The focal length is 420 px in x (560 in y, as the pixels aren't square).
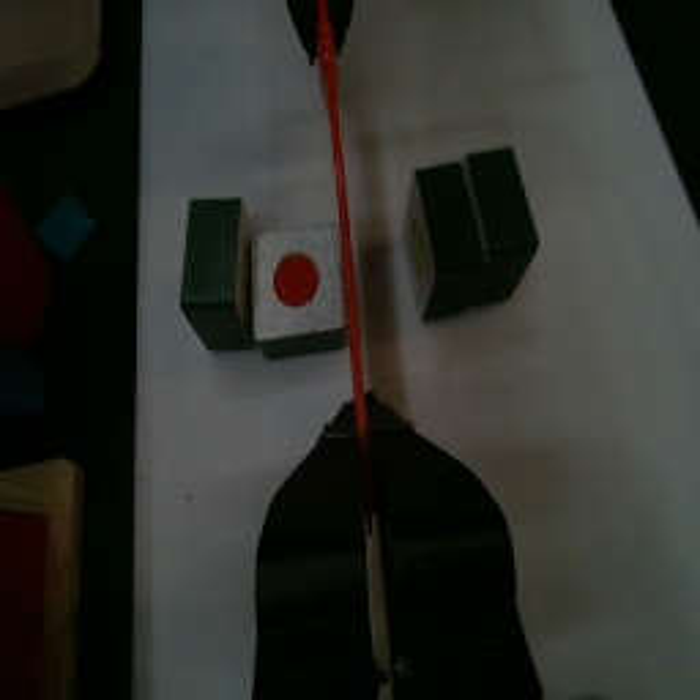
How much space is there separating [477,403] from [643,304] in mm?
85

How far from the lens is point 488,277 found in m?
0.163

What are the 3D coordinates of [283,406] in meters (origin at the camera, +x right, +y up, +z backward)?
(-0.030, -0.017, -0.180)

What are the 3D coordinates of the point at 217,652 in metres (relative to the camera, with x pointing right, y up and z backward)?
(-0.051, -0.085, -0.157)

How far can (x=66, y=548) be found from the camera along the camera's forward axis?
0.524ft

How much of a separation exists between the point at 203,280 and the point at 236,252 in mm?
14

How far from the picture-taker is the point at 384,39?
0.239 meters

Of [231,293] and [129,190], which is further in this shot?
[129,190]

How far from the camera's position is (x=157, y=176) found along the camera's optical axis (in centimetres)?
21.5

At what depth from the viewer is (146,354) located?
0.188m

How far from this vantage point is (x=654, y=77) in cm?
22.3

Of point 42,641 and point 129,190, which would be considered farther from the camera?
point 129,190

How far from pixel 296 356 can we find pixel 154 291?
0.073 m

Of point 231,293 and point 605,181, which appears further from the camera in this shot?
point 605,181

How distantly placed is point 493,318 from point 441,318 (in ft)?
0.078

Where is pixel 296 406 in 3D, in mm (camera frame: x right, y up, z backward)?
(-24, -17, -179)

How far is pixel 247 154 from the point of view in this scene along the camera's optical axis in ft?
0.715

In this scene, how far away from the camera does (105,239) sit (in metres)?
0.204

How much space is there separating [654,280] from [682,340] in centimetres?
2.3

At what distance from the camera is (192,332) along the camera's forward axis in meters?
0.192

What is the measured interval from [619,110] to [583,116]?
0.019 m
